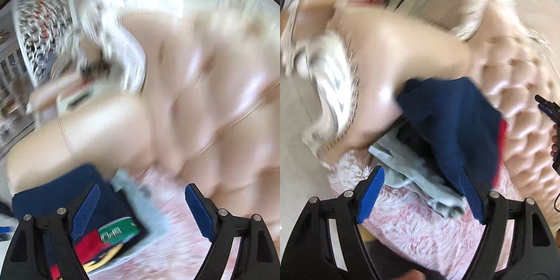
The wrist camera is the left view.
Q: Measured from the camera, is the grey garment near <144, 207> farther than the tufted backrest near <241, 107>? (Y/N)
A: Y.
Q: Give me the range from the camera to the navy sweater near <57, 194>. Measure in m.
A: 0.222 meters.
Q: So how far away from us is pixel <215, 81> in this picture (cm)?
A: 22.9 centimeters.
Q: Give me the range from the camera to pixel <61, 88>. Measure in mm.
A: 873 millimeters.
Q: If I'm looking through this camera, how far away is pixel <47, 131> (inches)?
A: 12.2 inches.
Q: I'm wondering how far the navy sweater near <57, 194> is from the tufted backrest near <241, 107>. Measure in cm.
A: 41.2 centimeters.
